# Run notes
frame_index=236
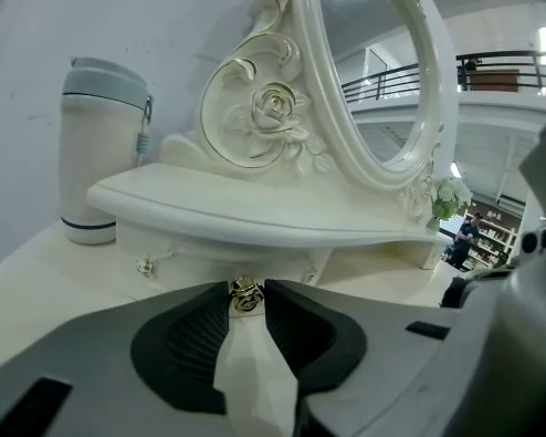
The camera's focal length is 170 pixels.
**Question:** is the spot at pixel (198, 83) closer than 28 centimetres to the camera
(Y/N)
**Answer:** Y

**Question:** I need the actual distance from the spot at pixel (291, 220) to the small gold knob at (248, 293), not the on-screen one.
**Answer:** Somewhere around 5.4 centimetres.

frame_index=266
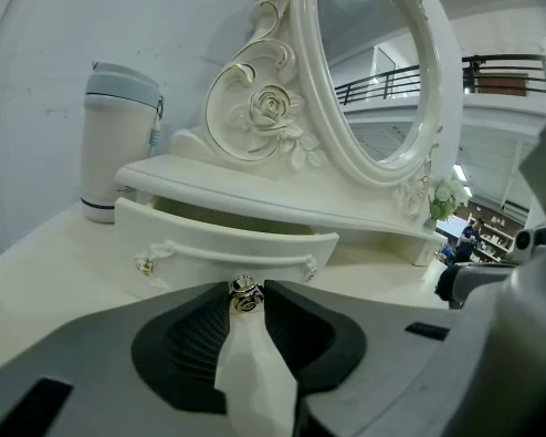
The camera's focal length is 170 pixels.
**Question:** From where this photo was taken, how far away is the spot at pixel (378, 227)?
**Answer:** Roughly 20.6 centimetres from the viewpoint.

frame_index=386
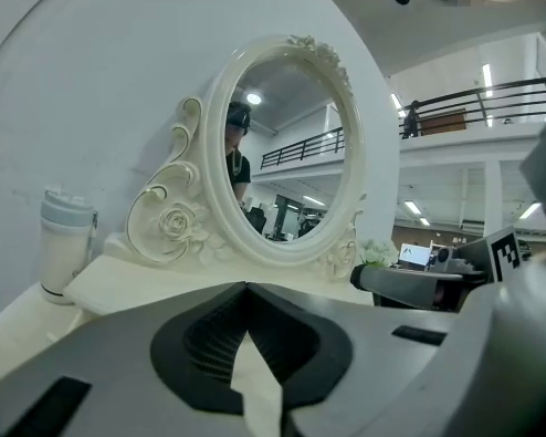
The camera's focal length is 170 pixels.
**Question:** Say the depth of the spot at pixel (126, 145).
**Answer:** Looks like 23.6 centimetres.

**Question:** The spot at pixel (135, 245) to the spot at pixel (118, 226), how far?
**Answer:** 7.5 centimetres

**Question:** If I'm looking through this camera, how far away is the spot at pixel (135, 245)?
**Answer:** It's about 23.3 centimetres away.

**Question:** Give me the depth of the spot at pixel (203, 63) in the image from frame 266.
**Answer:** It's about 18.3 centimetres away.

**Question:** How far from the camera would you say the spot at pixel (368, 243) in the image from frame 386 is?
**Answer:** Maybe 59.5 centimetres.

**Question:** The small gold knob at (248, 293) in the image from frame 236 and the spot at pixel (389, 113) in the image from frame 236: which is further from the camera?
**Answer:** I'd go with the spot at pixel (389, 113) in the image from frame 236.

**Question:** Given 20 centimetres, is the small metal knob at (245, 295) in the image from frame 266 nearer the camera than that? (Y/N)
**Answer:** Y

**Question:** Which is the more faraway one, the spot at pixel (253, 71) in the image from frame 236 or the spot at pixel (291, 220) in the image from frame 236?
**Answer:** I'd go with the spot at pixel (253, 71) in the image from frame 236.

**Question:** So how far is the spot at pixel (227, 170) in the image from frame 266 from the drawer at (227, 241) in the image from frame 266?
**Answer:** 13.0 centimetres

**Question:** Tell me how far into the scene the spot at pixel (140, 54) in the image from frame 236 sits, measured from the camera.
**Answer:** Close to 12.2 centimetres.

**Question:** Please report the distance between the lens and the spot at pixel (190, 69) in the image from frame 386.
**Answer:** Somewhere near 26.8 centimetres.

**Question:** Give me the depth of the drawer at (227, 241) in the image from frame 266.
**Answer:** The drawer at (227, 241) in the image from frame 266 sits about 10.6 centimetres away.

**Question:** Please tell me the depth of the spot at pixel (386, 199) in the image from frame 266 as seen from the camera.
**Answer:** Approximately 39.2 centimetres.

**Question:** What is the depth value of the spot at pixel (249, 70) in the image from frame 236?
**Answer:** It's about 15.1 centimetres away.

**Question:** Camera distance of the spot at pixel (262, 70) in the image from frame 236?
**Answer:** Maybe 16.1 centimetres.

